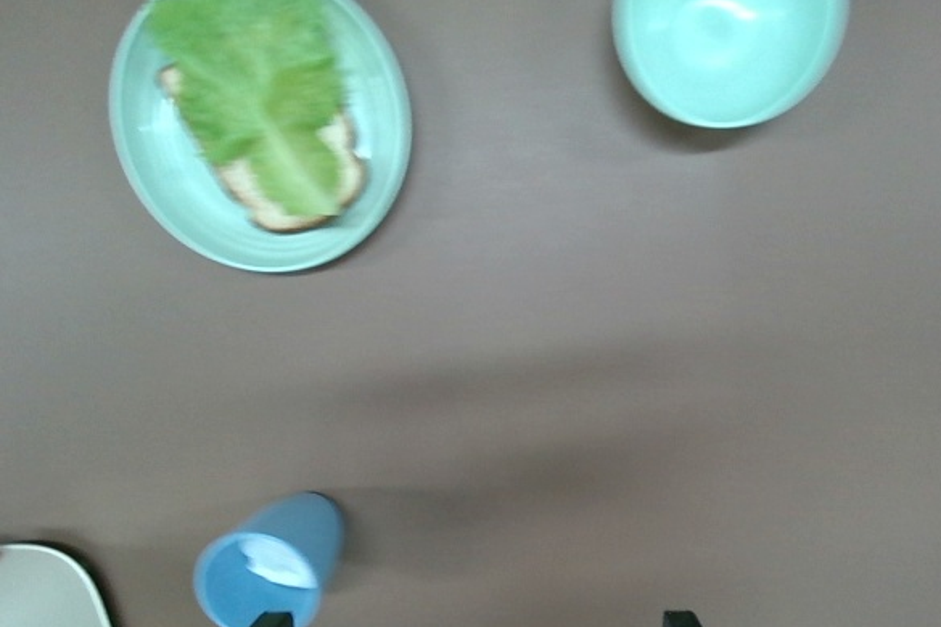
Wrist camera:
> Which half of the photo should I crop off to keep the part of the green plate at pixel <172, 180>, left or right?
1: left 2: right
2: right
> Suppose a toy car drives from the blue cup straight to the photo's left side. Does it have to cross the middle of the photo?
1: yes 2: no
2: no
